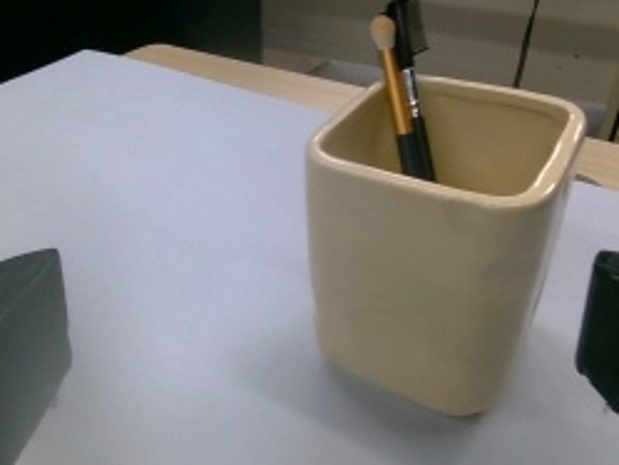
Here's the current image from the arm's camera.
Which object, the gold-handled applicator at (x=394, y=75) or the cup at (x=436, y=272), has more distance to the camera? the gold-handled applicator
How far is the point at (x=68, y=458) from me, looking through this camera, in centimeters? 21.5 centimeters
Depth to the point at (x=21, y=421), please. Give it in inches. 2.8 inches
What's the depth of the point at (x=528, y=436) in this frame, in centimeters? 21.8 centimeters
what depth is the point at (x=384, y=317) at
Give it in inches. 7.8 inches
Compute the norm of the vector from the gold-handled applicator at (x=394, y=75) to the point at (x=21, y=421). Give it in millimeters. 190 millimeters
